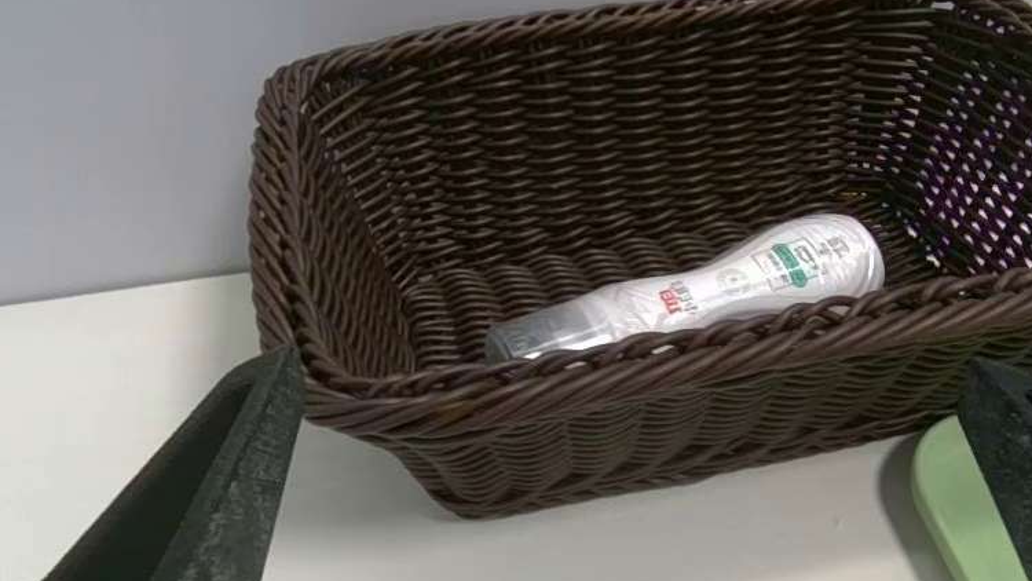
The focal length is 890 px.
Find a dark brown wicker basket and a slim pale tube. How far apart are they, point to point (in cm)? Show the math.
Dark brown wicker basket: pixel (727, 416), depth ~ 28.5 cm
Slim pale tube: pixel (692, 298), depth ~ 31.6 cm
Gap across the image ~ 4.2 cm
Depth gap = 31.6 - 28.5 = 3.1 cm
Straight-line distance = sqrt(gap across the image**2 + depth gap**2) = sqrt(4.2**2 + 3.1**2) = 5.2 cm
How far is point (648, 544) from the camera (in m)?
0.308
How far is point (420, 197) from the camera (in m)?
0.382
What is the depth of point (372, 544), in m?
0.315
